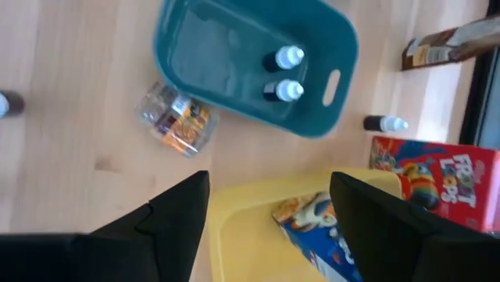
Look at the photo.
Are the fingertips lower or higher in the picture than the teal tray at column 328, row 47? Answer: lower
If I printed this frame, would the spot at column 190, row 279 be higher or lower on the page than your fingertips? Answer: lower
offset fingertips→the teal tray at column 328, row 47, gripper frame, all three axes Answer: right by 0.062 meters, up by 0.053 meters, forward by 0.151 meters
